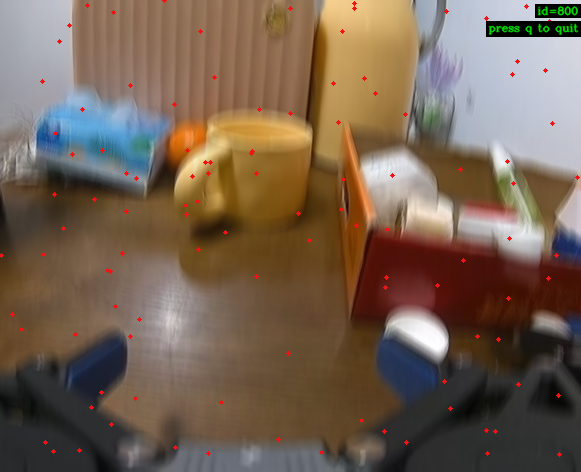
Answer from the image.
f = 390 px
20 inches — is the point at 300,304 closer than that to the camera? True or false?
True.

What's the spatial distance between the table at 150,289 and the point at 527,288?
10.1 inches.

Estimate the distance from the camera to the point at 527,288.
8.8 inches.

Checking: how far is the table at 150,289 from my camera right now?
10.0 inches.

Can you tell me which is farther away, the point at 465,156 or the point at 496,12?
The point at 496,12.

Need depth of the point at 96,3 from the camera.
14.5 inches.

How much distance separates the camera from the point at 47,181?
15.0 inches.

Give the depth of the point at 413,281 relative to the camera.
9.0 inches.

